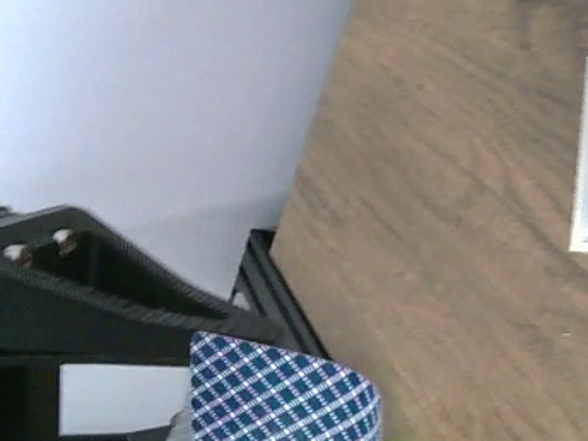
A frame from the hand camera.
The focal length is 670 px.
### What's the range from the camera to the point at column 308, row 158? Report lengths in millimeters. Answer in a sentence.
The distance between the lens and the point at column 308, row 158 is 591 mm.

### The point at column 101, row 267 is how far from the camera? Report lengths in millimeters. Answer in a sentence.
The point at column 101, row 267 has a depth from the camera of 187 mm.

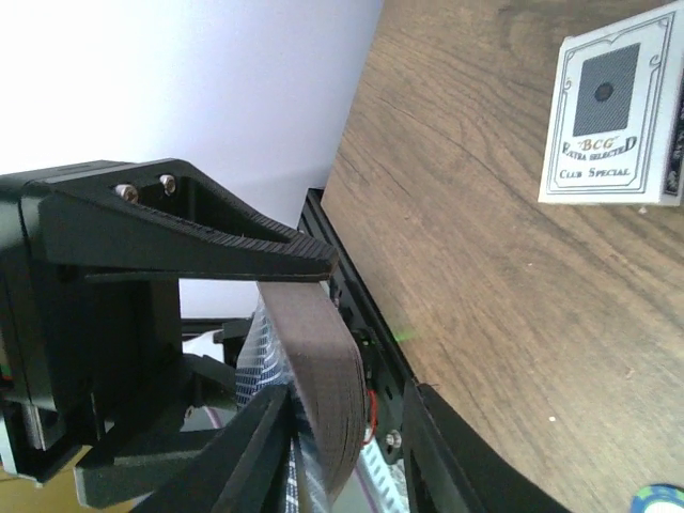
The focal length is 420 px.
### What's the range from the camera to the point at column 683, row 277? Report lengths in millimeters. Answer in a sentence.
The distance between the lens and the point at column 683, row 277 is 190 mm.

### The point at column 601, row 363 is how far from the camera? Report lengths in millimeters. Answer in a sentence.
The point at column 601, row 363 has a depth from the camera of 222 mm.

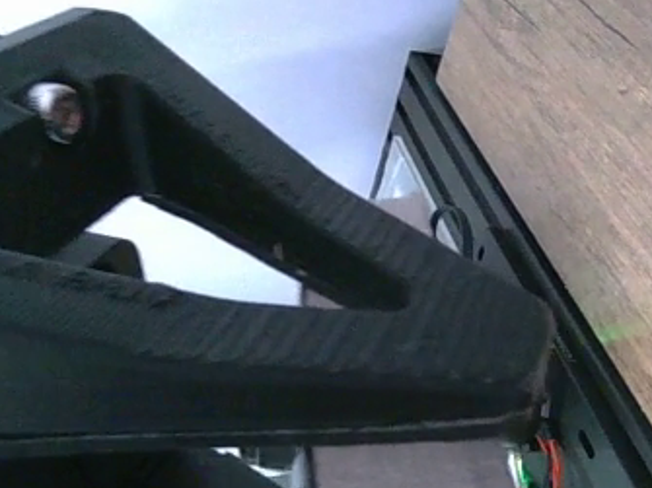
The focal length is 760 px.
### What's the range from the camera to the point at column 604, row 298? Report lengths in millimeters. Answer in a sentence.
The distance between the lens and the point at column 604, row 298 is 348 mm.

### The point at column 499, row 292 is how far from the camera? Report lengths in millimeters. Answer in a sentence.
The point at column 499, row 292 has a depth from the camera of 81 mm.

